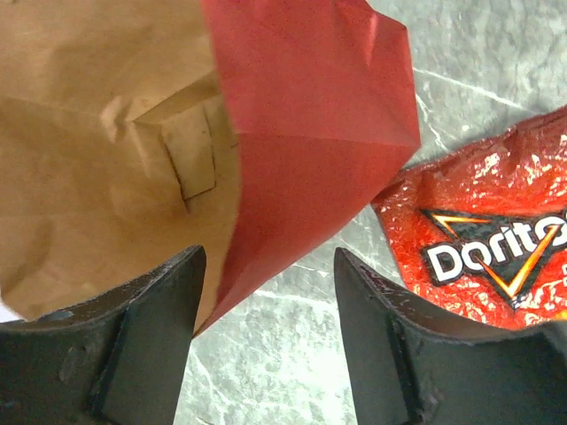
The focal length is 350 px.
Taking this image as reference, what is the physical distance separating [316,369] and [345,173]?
0.859 ft

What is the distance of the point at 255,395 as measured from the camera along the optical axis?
15.77 inches

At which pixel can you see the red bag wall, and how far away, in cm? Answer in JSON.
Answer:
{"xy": [302, 150], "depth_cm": 14.7}

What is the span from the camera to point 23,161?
0.277 meters

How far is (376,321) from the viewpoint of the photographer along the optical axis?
83 millimetres

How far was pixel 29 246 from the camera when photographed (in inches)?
9.40

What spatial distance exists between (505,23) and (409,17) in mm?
83

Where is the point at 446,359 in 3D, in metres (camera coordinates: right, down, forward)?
(0.023, 0.020, 0.048)

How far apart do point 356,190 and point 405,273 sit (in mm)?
151

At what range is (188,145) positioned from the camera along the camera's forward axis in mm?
438

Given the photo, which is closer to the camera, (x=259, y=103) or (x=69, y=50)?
(x=259, y=103)

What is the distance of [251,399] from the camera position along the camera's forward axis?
403 millimetres

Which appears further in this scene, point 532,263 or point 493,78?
point 493,78

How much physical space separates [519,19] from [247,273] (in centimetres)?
33.0

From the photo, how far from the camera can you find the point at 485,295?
0.286 m

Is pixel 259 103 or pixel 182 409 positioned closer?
pixel 259 103

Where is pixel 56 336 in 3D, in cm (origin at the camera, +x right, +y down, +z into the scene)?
(-3.7, 2.0, 5.6)

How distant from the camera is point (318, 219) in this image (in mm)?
176
